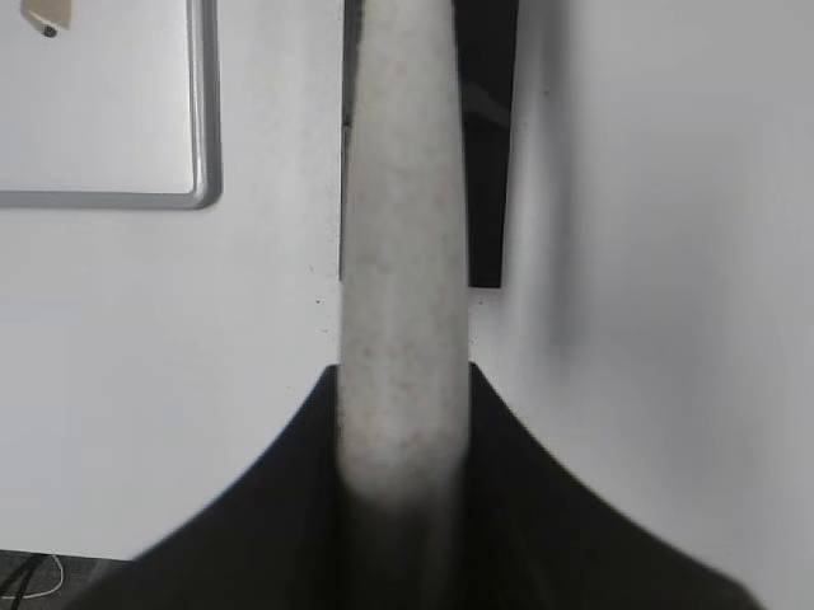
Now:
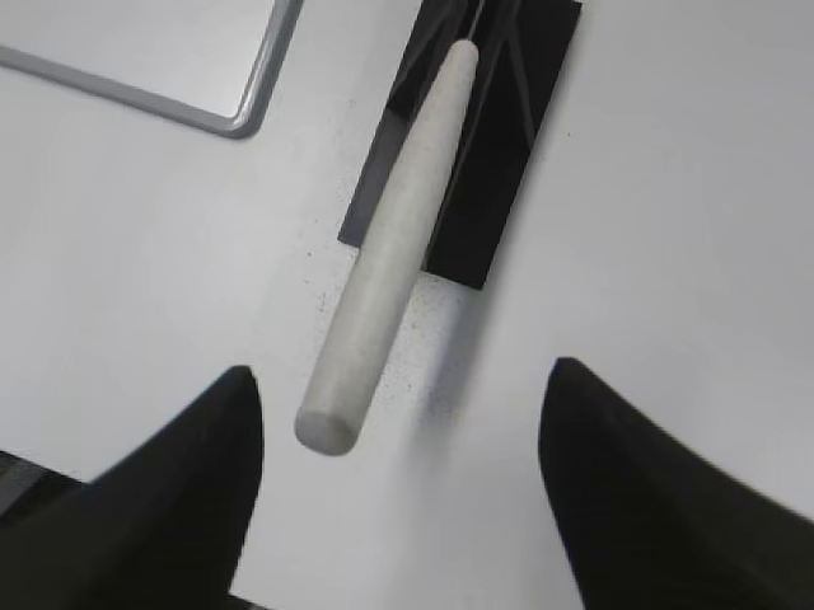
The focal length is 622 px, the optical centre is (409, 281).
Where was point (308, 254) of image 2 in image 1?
[317, 303]
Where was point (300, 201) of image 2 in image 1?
[290, 252]
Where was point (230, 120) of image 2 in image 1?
[190, 194]
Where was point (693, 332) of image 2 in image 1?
[731, 262]
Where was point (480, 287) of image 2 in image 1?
[498, 285]
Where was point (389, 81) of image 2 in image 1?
[337, 97]
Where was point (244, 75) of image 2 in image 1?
[186, 142]
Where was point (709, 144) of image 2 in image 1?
[703, 54]
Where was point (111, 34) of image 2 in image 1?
[37, 144]
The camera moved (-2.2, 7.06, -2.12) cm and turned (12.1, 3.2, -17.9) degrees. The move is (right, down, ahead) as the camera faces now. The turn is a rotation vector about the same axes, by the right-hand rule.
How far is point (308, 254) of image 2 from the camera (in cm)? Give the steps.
Same point in image 1: (317, 303)
Lens distortion: small
Corrected for the turn = (317, 303) rotated by (-12.1, -3.2, 17.9) degrees = (256, 400)
Shift in y = 400 - 254 = 146 px
Pixels from centre = 400 - 281 = 119 px
Depth = (focal length * move down - pixels from centre * move ahead) / shift = (622 * 7.06 - 119 * (-2.12)) / 146 = (4391.32 - (-252.28)) / 146 = 4643.6 / 146 = 31.8 cm
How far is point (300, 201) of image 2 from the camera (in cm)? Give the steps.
Same point in image 1: (290, 252)
Lens distortion: small
Corrected for the turn = (290, 252) rotated by (-12.1, -3.2, 17.9) degrees = (248, 341)
Shift in y = 341 - 201 = 140 px
Pixels from centre = 341 - 281 = 60 px
Depth = (focal length * move down - pixels from centre * move ahead) / shift = (622 * 7.06 - 60 * (-2.12)) / 140 = (4391.32 - (-127.2)) / 140 = 4518.52 / 140 = 32.3 cm
